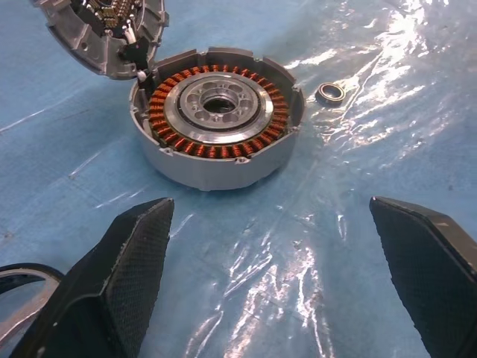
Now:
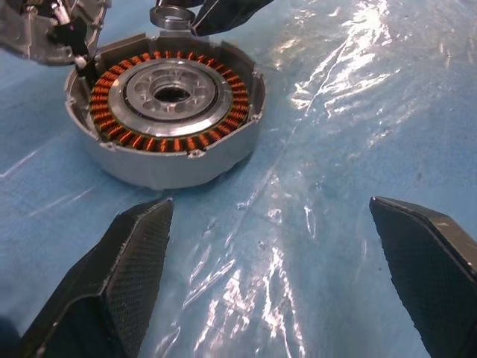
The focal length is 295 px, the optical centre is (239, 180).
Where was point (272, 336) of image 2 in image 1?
[303, 326]
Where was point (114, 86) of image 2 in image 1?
[169, 96]
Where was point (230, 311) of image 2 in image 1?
[266, 301]
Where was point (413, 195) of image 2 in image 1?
[443, 206]
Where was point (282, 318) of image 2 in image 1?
[314, 311]
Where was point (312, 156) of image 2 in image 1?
[345, 165]
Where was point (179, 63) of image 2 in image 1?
[226, 76]
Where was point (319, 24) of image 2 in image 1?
[355, 36]
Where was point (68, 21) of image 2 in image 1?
[134, 40]
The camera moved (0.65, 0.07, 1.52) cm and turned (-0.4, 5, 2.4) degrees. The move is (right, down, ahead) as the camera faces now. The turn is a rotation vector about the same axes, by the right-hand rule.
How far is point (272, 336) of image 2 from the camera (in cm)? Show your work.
Match in image 1: (303, 326)
Lens distortion: small
Without the rotation = (303, 326) rotated by (0.4, -5, -2.4) degrees = (282, 319)
Shift in y = 319 - 336 = -17 px
Pixels from centre = 319 - 180 = 139 px
Depth = (focal length × move down - pixels from centre × move ahead) / shift = (295 × 0.07 - 139 × 1.52) / (-17) = (20.65 - 211.28) / (-17) = -190.63 / (-17) = 11.2 cm
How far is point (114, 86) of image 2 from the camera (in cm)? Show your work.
Match in image 1: (169, 96)
Lens distortion: small
Without the rotation = (169, 96) rotated by (0.4, -5, -2.4) degrees = (137, 95)
Shift in x = 137 - 114 = 23 px
Pixels from centre = 137 - 239 = -102 px
Depth = (focal length × move right - pixels from centre × move ahead) / shift = (295 × 0.65 - (-102) × 1.52) / 23 = (191.75 - (-155.04)) / 23 = 346.79 / 23 = 15.1 cm
